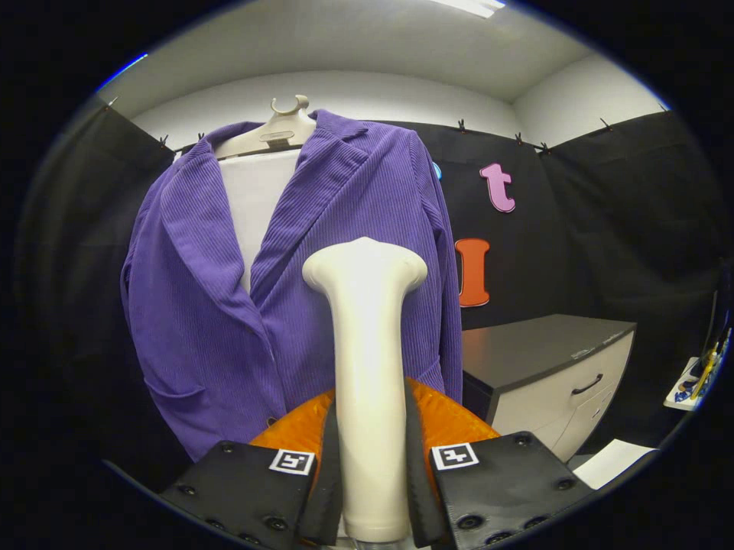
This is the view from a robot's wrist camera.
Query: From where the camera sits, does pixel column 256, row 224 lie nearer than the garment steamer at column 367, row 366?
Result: No.
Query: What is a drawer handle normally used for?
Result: Pulling the drawer open.
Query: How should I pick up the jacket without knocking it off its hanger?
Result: Lift it by the hanger's hook.
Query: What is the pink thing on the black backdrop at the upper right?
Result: It is a decorative letter t.
